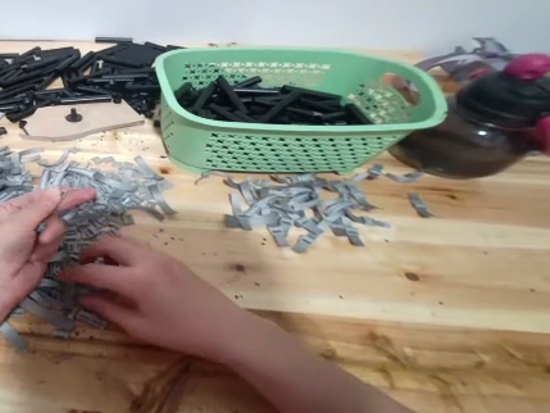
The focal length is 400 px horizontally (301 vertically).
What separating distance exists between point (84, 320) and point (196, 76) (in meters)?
0.396

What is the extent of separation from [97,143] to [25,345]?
0.979 ft

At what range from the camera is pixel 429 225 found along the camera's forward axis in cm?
53.3

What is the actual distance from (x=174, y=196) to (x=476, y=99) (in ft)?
1.083

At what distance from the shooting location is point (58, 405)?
28.3cm

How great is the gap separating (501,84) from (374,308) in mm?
313

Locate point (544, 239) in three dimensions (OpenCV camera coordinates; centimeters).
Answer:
(24.1, 3.3, 57.4)

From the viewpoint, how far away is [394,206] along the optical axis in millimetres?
537

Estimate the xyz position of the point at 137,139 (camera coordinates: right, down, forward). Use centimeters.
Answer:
(-15.9, -10.7, 49.2)

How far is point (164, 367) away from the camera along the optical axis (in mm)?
331

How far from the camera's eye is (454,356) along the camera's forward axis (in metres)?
0.431

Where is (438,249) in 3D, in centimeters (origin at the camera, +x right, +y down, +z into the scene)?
(14.0, 4.7, 51.3)

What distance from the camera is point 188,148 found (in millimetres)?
442

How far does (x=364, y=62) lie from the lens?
0.541m

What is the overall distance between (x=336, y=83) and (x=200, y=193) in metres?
0.276

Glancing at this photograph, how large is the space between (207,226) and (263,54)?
0.289 m

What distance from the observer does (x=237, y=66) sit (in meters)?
0.520

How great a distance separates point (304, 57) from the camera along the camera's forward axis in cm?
53.2
